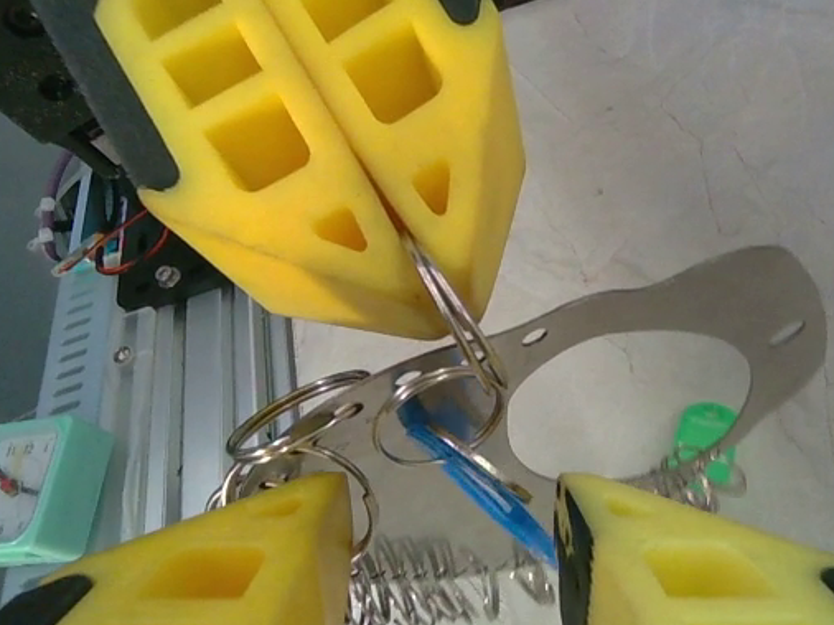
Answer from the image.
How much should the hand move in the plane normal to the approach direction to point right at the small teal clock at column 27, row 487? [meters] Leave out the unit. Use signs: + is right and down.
-0.191, 0.148

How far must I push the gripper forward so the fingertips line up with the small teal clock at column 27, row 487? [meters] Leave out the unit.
0.148

